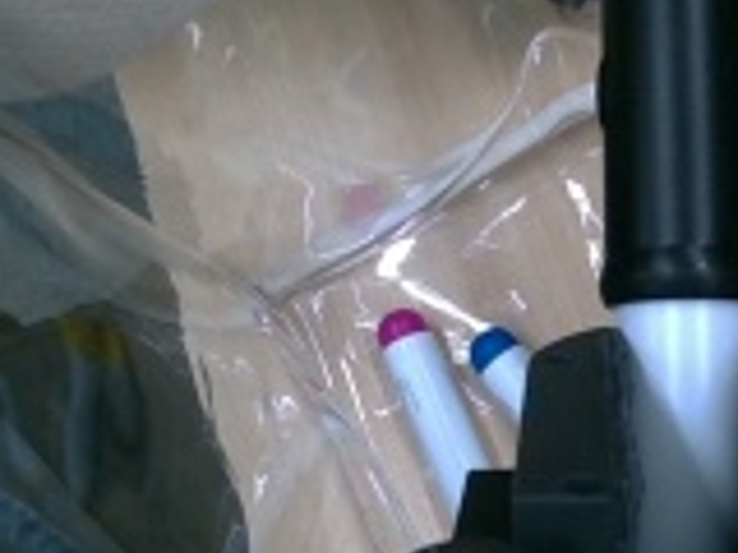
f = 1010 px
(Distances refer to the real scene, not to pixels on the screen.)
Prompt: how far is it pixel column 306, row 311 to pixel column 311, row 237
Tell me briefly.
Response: Roughly 0.022 m.

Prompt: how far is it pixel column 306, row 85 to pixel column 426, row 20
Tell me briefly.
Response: Roughly 0.041 m.

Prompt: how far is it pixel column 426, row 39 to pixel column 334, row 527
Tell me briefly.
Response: Roughly 0.148 m.

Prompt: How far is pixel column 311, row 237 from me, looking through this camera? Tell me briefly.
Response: Roughly 0.308 m.

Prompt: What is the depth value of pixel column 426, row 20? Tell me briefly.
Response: 0.316 m from the camera.

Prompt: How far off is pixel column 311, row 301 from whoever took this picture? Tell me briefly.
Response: 0.303 m from the camera.

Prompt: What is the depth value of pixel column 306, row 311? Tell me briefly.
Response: Estimated at 0.303 m.

